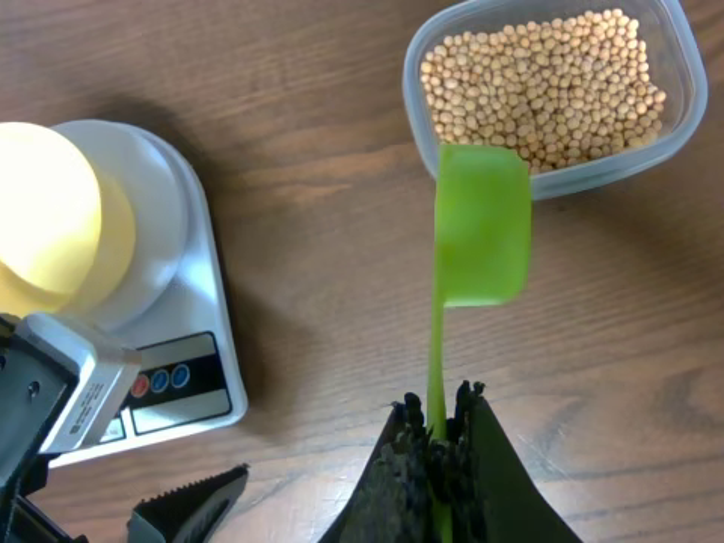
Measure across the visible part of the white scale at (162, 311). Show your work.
Physical span ≈ 20.4 cm
Edge pixels: (149, 444), (150, 133)
Span in the image = √((150 - 149)² + (444 - 133)²) = 311 px
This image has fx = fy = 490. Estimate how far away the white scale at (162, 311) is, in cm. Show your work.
Depth = focal length · physical span / span in the image = 490 · 20.4 / 311 = 32.1 cm
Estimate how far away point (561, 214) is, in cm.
33.1
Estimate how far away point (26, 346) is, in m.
0.17
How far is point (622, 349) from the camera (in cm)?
31.8
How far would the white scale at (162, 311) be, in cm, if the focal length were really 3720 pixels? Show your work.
Depth = focal length · physical span / span in the image = 3720 · 20.4 / 311 = 244.0 cm
